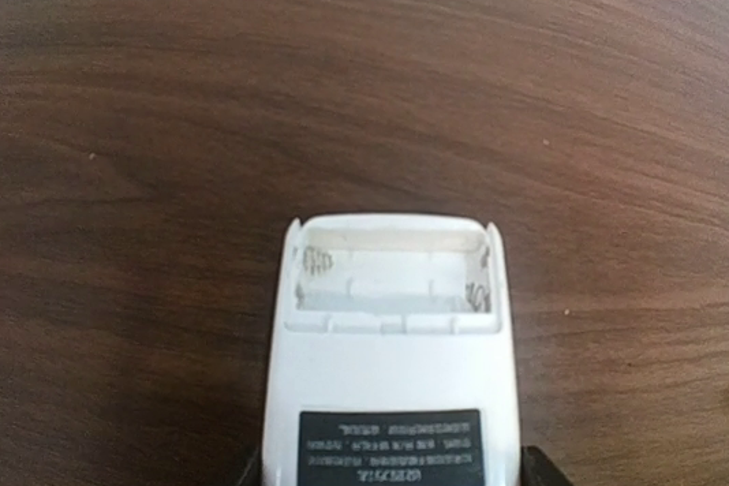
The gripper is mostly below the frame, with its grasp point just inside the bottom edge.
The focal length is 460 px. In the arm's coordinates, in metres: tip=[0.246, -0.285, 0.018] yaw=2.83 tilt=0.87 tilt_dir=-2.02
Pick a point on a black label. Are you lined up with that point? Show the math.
Black label: pixel (392, 449)
Where the gripper would land if it went straight down: (390, 471)
Offset right in the image ≈ -0.002 m
Offset up in the image ≈ 0.006 m
Image right, in the arm's axes = (cos(yaw), sin(yaw)) = (cos(2.83), sin(2.83)) = (-0.952, 0.307)
Image up, in the arm's axes = (-sin(yaw), cos(yaw)) = (-0.307, -0.952)
Move = offset right × image right + offset up × image up = -0.002 × (-0.952, 0.307) + 0.006 × (-0.307, -0.952) = (0.000, -0.006) m
Goal = tip + move = (0.246, -0.285) + (0.000, -0.006) = (0.246, -0.291) m
Length of the move = √(0.000² + (-0.006)²) = 0.006 m
Lined up (within 0.02 m)? 0.006 < 0.02, so yes
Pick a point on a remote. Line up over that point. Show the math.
Remote: pixel (392, 385)
Where the gripper would land if it went straight down: (390, 471)
Offset right in the image ≈ -0.001 m
Offset up in the image ≈ 0.020 m
Image right, in the arm's axes = (cos(yaw), sin(yaw)) = (cos(2.83), sin(2.83)) = (-0.952, 0.307)
Image up, in the arm's axes = (-sin(yaw), cos(yaw)) = (-0.307, -0.952)
Move = offset right × image right + offset up × image up = -0.001 × (-0.952, 0.307) + 0.020 × (-0.307, -0.952) = (-0.005, -0.019) m
Goal = tip + move = (0.246, -0.285) + (-0.005, -0.019) = (0.241, -0.304) m
Length of the move = √((-0.005)² + (-0.019)²) = 0.01965 m
Lined up to begin with (within 0.02 m)? 0.01965 < 0.02, so yes
